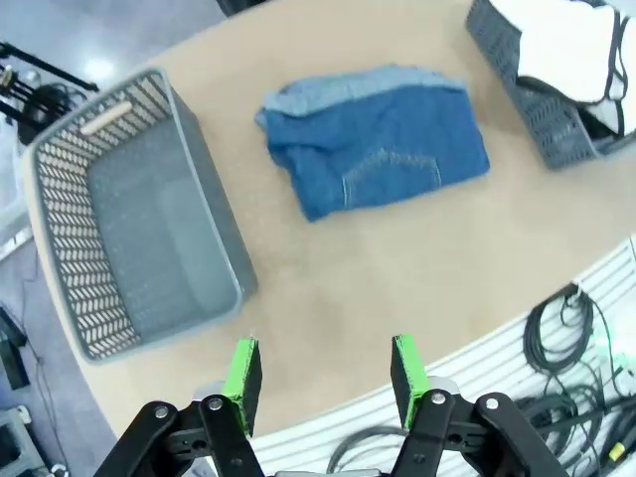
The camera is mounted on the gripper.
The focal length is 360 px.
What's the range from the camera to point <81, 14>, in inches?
57.9 inches
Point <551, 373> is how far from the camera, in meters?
0.563 meters
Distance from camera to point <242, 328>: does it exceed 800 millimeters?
no
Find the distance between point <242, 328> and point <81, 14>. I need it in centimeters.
217.8 centimeters
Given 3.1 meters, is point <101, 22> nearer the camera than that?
yes
